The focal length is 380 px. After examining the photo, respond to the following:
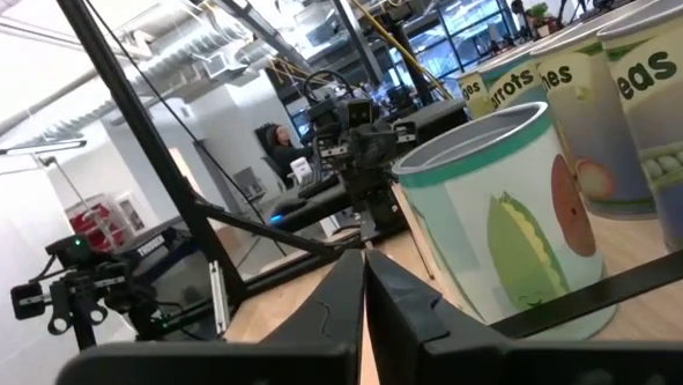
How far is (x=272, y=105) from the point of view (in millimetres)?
5085

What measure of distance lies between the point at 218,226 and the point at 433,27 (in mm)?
4636

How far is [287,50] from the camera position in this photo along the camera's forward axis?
15.177 feet

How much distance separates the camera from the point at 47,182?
3714mm

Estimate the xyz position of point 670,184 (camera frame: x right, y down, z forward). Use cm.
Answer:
(12.5, -0.3, 14.4)

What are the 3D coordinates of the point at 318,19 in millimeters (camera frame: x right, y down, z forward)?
(-295, -2187, 4750)

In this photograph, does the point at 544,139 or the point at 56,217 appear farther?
the point at 56,217

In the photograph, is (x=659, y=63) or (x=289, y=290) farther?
(x=289, y=290)

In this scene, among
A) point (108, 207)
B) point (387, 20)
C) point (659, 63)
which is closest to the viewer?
point (659, 63)

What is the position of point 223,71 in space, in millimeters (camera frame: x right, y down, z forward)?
(-1508, -1548, 4764)

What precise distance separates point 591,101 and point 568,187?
7.4 cm

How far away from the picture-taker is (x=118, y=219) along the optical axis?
4.276 metres

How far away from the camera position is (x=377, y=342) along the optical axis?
87 millimetres

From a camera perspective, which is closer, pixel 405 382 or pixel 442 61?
pixel 405 382

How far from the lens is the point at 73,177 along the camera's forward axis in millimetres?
4074

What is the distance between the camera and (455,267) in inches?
5.96

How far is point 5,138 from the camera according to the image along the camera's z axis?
364.5 cm

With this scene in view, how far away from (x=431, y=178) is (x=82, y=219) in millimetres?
4784

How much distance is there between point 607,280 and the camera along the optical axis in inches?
5.58

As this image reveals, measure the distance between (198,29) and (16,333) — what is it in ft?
11.236

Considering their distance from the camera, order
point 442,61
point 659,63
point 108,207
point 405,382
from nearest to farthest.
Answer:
point 405,382
point 659,63
point 108,207
point 442,61

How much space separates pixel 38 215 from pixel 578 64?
4438mm

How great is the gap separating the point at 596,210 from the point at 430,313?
20.2cm
